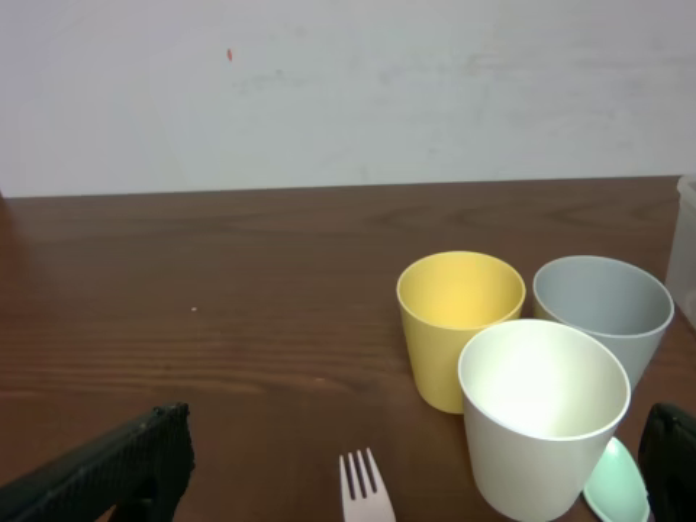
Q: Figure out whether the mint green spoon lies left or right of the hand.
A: The mint green spoon? right.
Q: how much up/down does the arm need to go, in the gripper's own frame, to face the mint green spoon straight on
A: Move 14.2 centimeters down.
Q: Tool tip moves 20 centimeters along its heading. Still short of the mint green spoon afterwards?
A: No
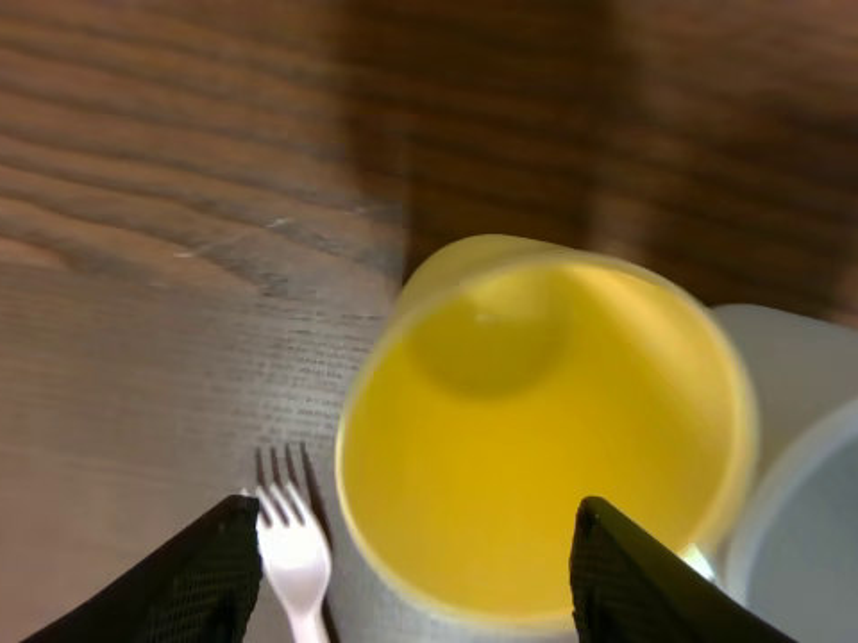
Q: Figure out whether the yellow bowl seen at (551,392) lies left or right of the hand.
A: The yellow bowl? right.
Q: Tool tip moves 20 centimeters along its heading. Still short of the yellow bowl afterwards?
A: No
